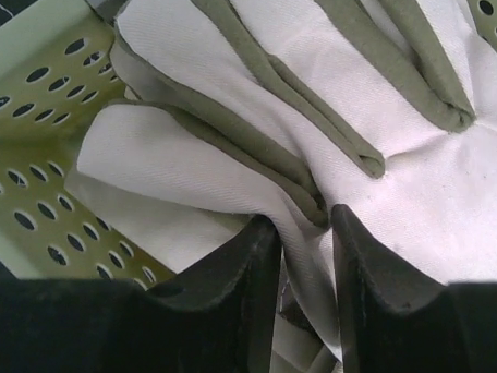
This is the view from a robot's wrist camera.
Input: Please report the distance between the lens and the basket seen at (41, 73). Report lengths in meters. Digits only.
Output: 0.135
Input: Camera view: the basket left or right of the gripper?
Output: left
